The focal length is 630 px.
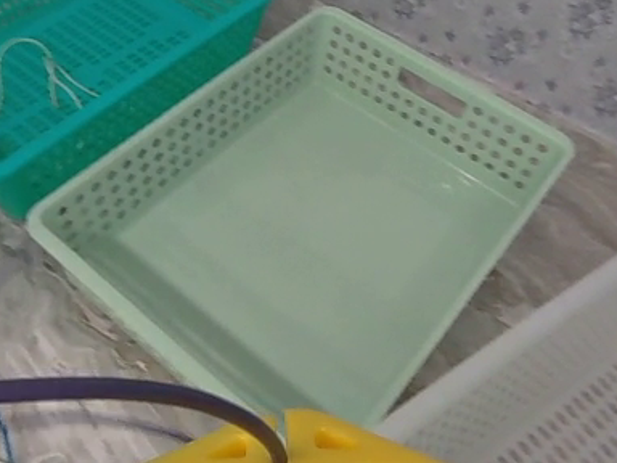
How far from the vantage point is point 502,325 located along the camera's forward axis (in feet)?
1.632

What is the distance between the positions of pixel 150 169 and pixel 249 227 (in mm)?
93

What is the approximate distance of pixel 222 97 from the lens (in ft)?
1.661

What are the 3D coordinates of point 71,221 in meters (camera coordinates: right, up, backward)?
(-0.168, 0.007, -0.435)

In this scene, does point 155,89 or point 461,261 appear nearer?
point 155,89

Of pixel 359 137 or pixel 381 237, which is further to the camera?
pixel 359 137

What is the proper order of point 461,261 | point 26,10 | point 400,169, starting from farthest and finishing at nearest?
point 26,10 > point 400,169 > point 461,261

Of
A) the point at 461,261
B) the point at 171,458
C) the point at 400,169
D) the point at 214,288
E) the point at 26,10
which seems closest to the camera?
the point at 171,458

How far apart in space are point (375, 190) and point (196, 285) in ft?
0.586

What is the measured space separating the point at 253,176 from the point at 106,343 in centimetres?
18.9

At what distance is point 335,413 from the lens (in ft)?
1.427

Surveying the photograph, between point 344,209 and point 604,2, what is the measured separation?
30.1 cm

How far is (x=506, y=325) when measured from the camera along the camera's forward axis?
498mm

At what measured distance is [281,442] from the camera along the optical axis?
79 mm

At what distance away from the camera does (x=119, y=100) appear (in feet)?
1.466

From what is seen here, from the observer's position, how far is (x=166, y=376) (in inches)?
17.20

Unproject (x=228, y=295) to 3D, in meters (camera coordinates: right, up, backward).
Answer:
(-0.061, -0.048, -0.477)

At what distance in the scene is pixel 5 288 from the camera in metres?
0.458

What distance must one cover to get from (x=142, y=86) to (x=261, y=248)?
156 millimetres

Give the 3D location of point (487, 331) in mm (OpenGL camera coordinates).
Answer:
(137, -77, -493)

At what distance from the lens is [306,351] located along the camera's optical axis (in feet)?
1.505

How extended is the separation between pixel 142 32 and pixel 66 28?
0.078 m

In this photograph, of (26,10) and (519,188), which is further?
(26,10)
